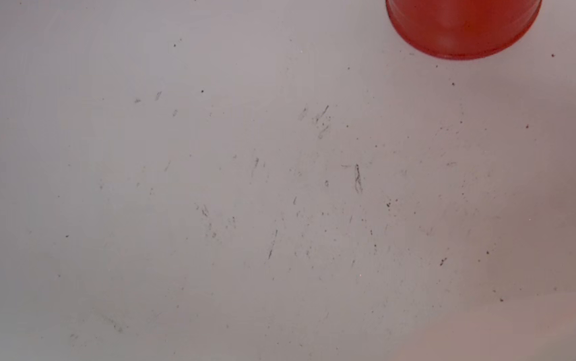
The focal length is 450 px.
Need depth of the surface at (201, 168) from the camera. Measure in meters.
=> Its depth is about 0.271 m.
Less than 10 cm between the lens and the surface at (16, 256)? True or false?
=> False
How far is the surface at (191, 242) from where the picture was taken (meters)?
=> Maybe 0.251 m.
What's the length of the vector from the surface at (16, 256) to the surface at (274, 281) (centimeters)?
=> The distance is about 15.3 cm.
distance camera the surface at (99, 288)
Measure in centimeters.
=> I'd say 25.1 cm.
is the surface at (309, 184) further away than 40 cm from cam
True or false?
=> False
